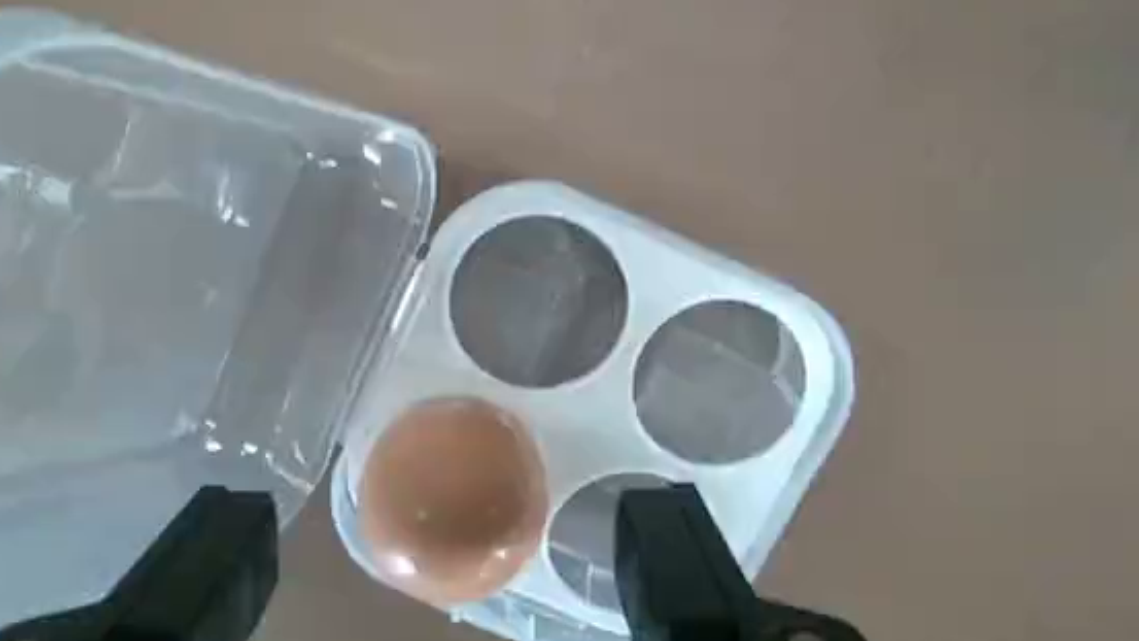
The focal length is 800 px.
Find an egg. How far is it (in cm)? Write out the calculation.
Location: (452, 481)
Opposite edges: (436, 398), (470, 601)
Size in the image = √((470 − 436)² + (601 − 398)²) = 206 px
Real size ≈ 4.3 cm
Distance = focal length × real size ÷ size in the image = 800 × 4.3 ÷ 206 = 16.7 cm
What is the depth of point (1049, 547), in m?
0.23
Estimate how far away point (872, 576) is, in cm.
22.8
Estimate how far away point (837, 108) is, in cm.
20.3
